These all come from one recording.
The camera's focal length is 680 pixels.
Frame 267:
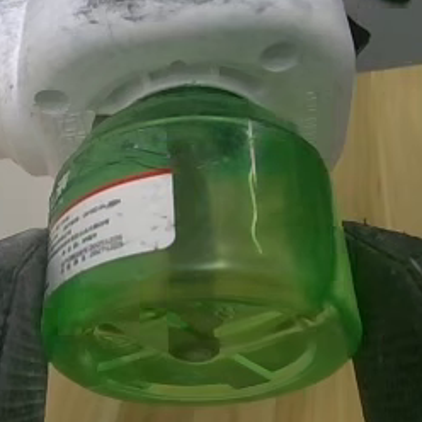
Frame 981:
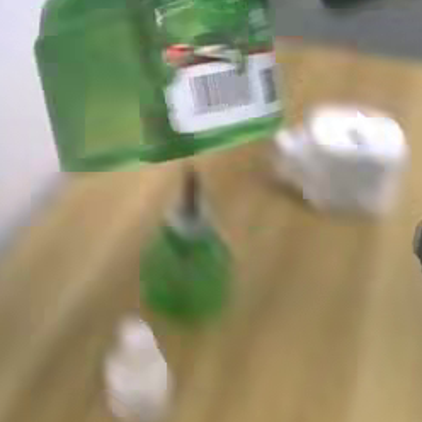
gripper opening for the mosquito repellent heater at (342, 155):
7.4cm
